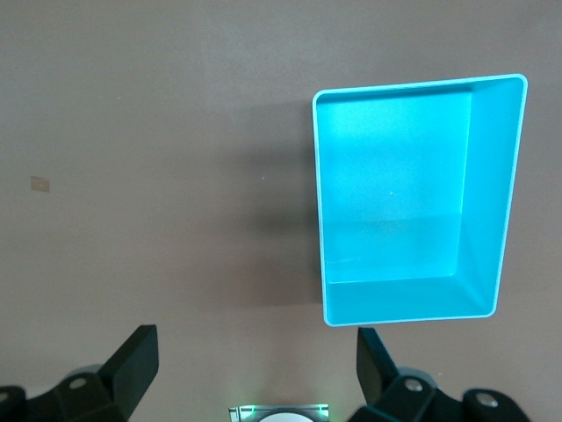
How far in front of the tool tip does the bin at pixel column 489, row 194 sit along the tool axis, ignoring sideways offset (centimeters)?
Approx. 29.7 centimeters.
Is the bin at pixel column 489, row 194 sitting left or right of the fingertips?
Going by the photo, right.
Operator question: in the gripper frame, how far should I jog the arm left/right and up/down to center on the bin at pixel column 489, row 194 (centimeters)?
It's 29.2 centimeters right and 4.9 centimeters up in the gripper's frame.
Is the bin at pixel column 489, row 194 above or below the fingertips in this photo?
In the photo, the bin at pixel column 489, row 194 is above the fingertips.
